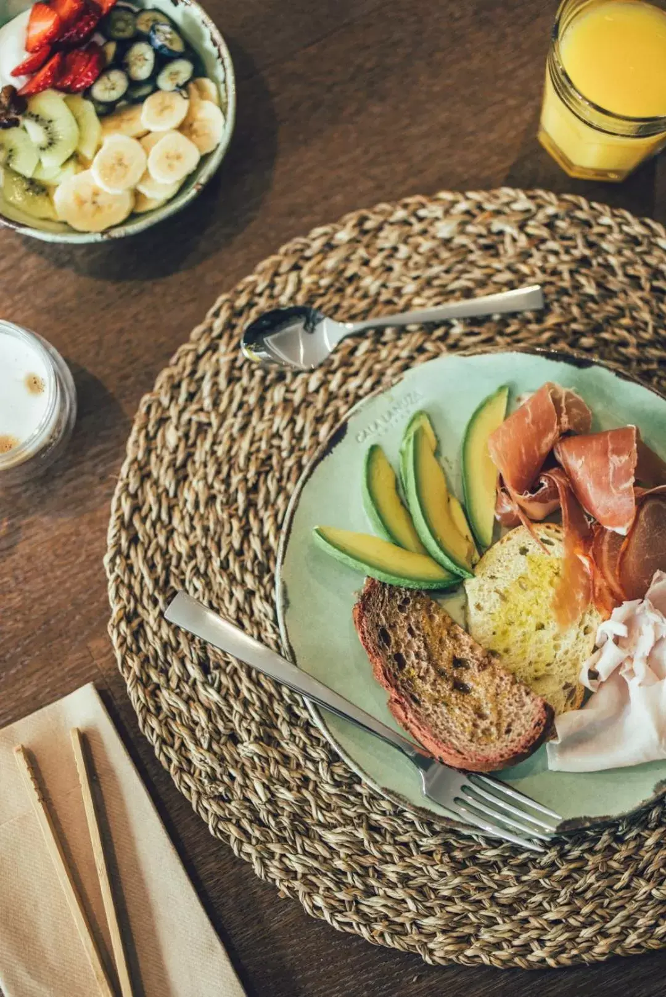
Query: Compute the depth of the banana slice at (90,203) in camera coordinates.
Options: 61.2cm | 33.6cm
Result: 61.2cm
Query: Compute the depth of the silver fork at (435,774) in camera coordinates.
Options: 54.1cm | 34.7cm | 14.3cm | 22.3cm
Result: 54.1cm
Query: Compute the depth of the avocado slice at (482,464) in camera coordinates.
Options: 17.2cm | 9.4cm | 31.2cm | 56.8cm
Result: 56.8cm
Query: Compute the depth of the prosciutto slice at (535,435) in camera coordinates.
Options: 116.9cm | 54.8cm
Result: 54.8cm
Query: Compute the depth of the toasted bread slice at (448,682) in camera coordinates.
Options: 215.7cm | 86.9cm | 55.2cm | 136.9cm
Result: 55.2cm
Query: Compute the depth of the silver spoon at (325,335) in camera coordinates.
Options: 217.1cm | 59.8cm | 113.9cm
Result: 59.8cm
